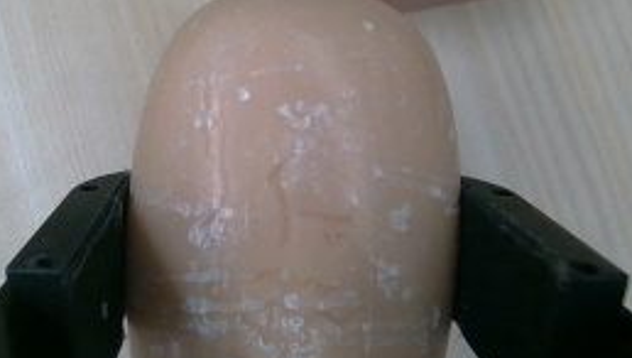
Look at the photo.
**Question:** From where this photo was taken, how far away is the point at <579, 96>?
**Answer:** The distance between the lens and the point at <579, 96> is 7.1 inches.

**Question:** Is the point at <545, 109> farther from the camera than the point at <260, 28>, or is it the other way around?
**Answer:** Looking at the point at <545, 109> and the point at <260, 28>, the one further back is the point at <545, 109>.

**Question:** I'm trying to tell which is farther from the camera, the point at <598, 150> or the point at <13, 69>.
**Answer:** Of the point at <598, 150> and the point at <13, 69>, the camera is farther from the point at <598, 150>.

